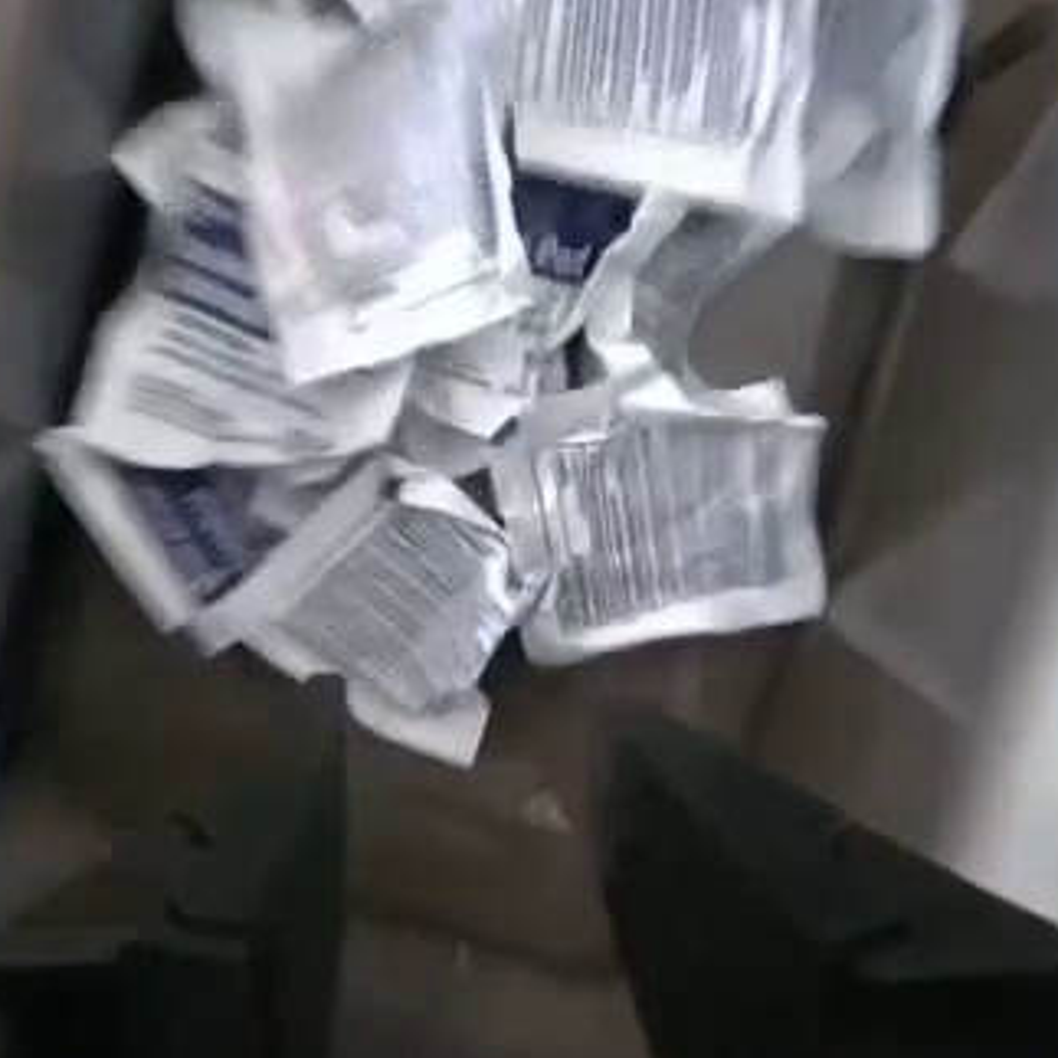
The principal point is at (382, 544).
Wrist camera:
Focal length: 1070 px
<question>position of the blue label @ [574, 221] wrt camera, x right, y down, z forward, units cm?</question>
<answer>(2.6, -4.4, 14.6)</answer>
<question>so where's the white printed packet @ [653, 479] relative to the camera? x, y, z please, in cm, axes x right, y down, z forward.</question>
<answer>(4.0, -1.0, 15.8)</answer>
